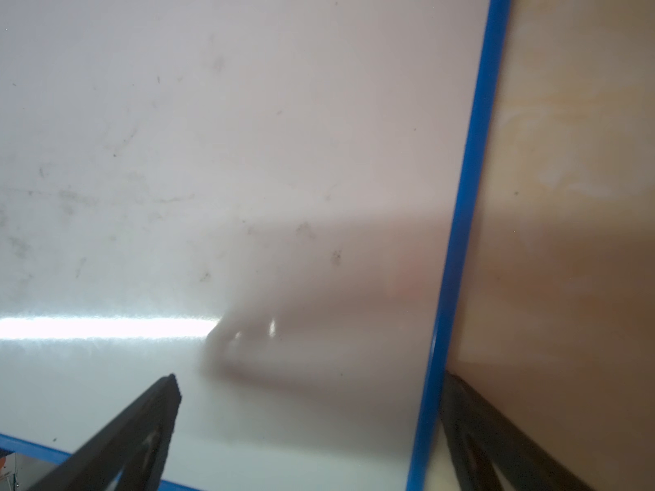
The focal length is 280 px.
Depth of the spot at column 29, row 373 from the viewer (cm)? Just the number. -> 12.0
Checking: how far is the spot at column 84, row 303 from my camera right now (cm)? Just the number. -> 11.3
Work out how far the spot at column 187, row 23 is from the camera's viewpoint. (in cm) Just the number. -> 10.4
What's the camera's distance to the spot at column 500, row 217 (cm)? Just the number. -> 9.5
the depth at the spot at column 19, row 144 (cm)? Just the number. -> 11.4
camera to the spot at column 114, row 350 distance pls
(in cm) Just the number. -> 11.2
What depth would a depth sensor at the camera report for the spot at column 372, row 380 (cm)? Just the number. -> 10.7
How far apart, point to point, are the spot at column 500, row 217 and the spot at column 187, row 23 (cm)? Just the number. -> 13.4
